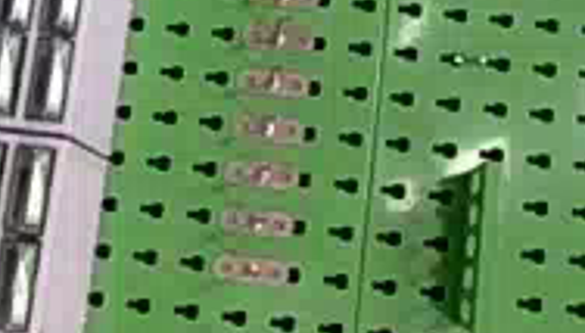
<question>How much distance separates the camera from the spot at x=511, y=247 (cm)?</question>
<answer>71.5 centimetres</answer>
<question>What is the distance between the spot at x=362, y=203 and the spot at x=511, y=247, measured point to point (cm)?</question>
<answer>16.0 centimetres</answer>
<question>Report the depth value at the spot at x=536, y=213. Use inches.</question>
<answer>29.1 inches</answer>
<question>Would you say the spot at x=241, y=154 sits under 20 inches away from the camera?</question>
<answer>no</answer>
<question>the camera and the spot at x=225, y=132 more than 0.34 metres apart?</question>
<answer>yes</answer>
